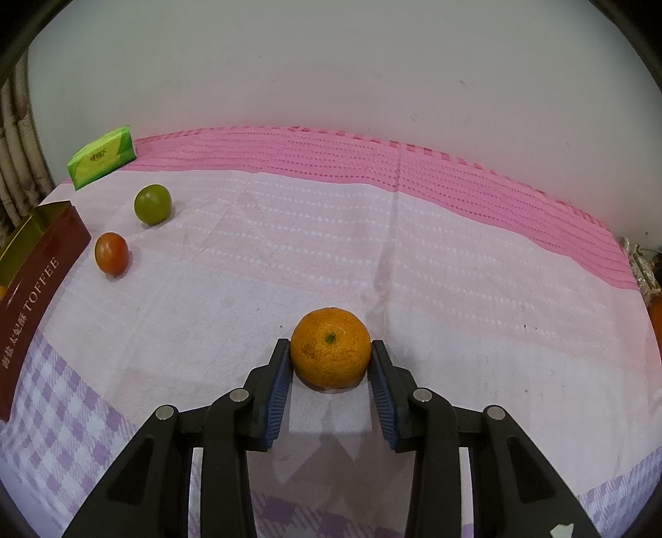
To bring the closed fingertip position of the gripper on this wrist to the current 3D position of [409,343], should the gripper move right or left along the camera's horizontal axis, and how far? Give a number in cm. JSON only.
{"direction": "right", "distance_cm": 4.2}

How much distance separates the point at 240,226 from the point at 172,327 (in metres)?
0.094

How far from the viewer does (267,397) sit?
7.7 centimetres

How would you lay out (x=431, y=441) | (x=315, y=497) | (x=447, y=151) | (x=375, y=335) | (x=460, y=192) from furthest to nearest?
(x=447, y=151) → (x=460, y=192) → (x=375, y=335) → (x=315, y=497) → (x=431, y=441)

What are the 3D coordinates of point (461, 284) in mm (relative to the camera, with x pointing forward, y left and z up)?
(159, -91, -3)

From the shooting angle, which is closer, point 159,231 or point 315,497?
point 315,497

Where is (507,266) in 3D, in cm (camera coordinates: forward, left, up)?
(17.6, -14.9, 1.2)

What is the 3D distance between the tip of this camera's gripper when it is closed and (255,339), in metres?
0.041

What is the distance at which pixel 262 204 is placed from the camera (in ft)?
0.674

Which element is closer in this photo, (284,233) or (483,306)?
(483,306)

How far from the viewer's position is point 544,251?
0.197 metres

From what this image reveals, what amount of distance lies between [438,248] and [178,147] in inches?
15.16

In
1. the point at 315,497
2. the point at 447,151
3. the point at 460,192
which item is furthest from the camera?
the point at 447,151

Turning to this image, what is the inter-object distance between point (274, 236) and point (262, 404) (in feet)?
0.425

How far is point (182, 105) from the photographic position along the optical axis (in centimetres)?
32.0

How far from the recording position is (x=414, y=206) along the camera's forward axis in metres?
0.213

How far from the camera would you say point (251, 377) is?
0.090m

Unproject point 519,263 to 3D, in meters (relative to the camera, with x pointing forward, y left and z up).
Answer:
(0.180, -0.169, 0.015)

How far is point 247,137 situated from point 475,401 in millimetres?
388

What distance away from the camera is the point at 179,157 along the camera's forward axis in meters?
0.280

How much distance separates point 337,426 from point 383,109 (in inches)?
14.25

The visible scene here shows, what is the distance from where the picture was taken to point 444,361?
0.124 meters

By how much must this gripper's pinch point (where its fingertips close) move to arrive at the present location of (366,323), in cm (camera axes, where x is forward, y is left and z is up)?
(0.8, -1.9, 1.3)

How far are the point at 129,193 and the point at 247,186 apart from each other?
167 mm

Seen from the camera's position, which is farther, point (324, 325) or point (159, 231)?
point (159, 231)

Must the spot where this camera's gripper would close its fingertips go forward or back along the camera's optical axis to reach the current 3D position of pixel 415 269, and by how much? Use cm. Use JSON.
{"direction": "forward", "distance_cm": 3.5}

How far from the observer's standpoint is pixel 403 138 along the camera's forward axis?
0.311 metres
